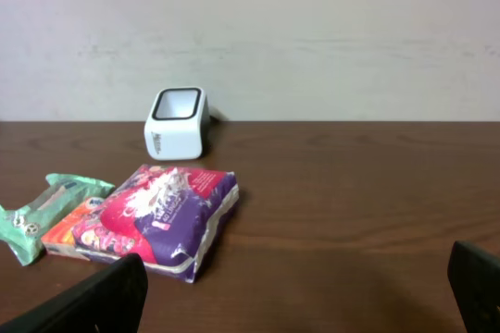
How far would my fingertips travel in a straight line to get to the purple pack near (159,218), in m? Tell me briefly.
Measured from the fingertips, the purple pack near (159,218) is 0.220 metres away.
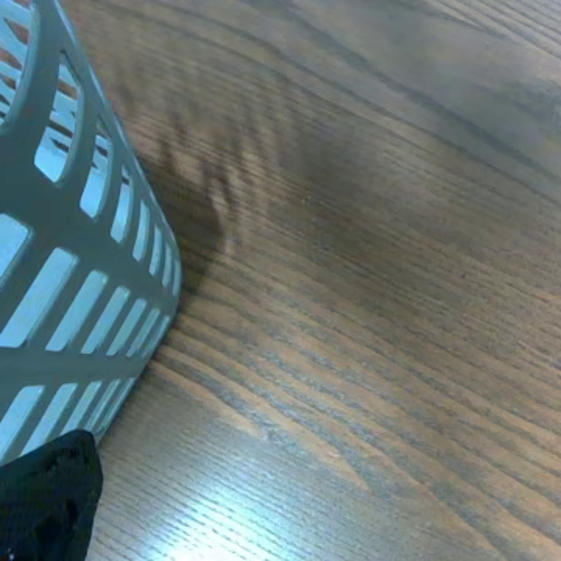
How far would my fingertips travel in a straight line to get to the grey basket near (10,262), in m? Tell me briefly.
Measured from the fingertips, the grey basket near (10,262) is 0.074 metres away.
